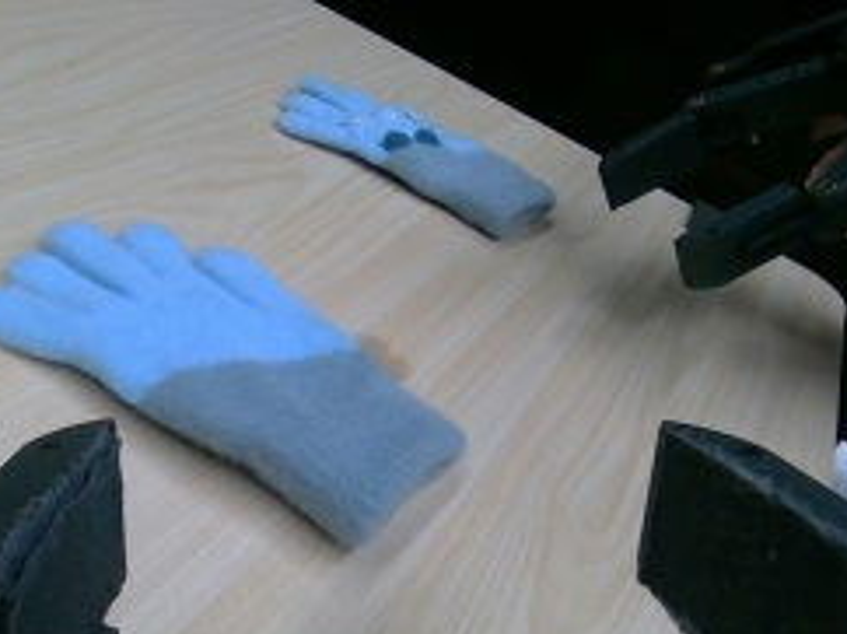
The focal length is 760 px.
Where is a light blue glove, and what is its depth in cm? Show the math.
Position in the image: (180, 324)
Endpoints: (42, 253), (430, 479)
Apparent size = sqrt((430 - 42)^2 + (479 - 253)^2) = 449 px
Real size: about 12.9 cm
Depth = focal length * real size / apparent size = 760 * 12.9 / 449 = 21.8 cm
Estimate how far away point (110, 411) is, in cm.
19.6
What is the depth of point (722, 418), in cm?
28.5
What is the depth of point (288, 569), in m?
0.178
